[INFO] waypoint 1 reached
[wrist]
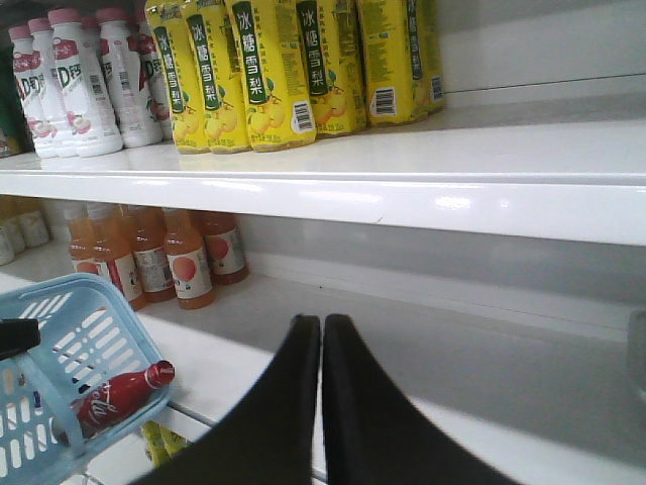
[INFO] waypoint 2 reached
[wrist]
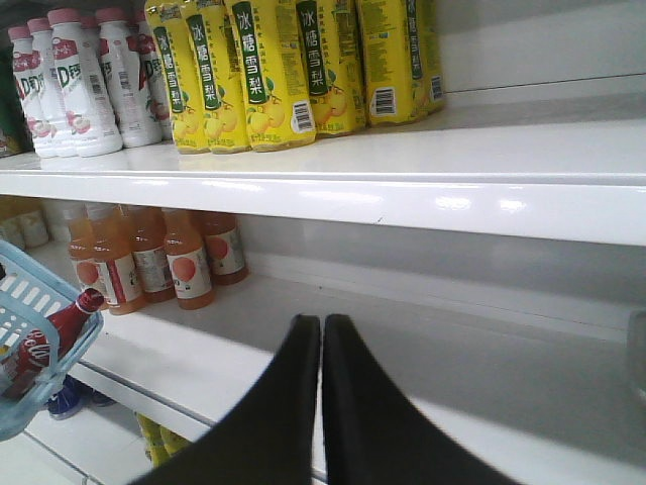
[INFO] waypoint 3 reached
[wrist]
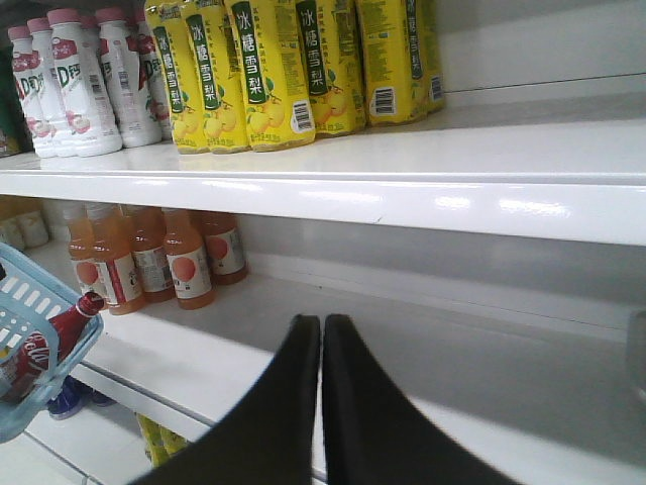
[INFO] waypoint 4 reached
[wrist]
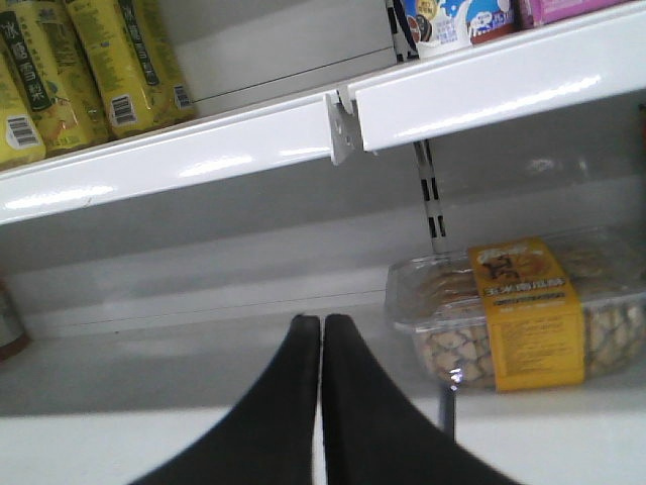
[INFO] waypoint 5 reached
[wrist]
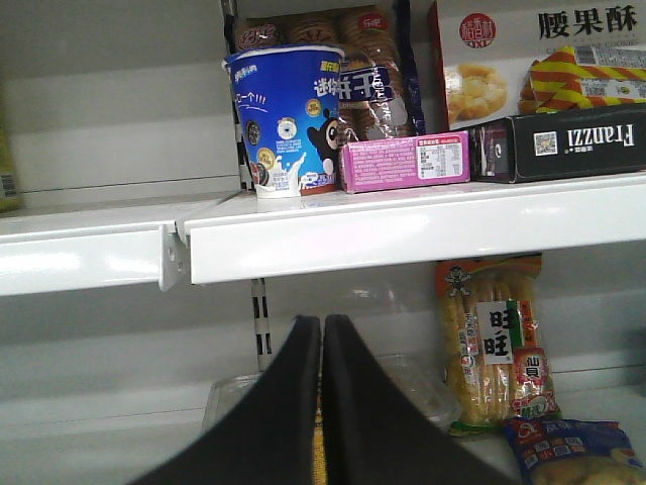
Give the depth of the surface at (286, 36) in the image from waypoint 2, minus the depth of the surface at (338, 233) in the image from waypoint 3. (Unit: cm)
-34.8cm
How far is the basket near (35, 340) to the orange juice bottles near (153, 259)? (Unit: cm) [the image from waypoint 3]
36.4cm
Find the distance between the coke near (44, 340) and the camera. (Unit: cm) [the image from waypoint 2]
54.3cm
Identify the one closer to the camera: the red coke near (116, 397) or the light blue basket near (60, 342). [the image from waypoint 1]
The red coke
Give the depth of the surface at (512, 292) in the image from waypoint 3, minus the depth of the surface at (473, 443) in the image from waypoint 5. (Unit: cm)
11.6cm
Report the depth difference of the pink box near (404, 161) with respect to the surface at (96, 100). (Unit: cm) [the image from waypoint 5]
-26.1cm
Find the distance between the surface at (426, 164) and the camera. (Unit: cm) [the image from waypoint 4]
60.3cm
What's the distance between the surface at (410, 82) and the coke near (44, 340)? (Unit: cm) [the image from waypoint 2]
48.4cm
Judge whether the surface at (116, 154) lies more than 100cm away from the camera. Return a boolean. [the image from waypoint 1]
False
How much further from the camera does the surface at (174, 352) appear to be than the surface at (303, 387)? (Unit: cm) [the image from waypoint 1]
67.6cm
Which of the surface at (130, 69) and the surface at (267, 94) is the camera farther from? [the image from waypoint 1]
The surface at (130, 69)
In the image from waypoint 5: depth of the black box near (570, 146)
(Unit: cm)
28.7cm
